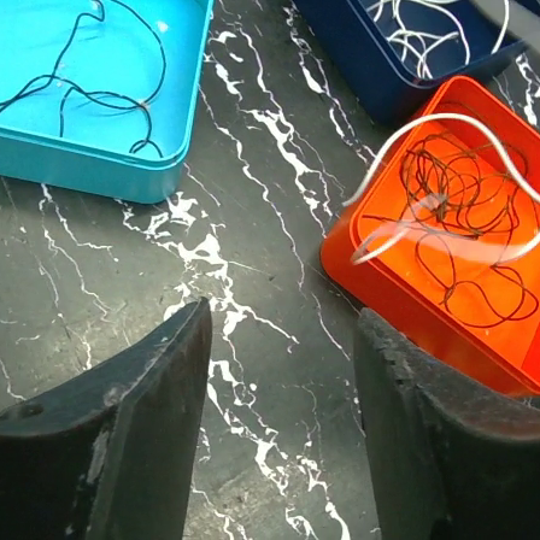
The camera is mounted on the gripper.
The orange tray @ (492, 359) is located 241 mm from the end effector's fingertips.
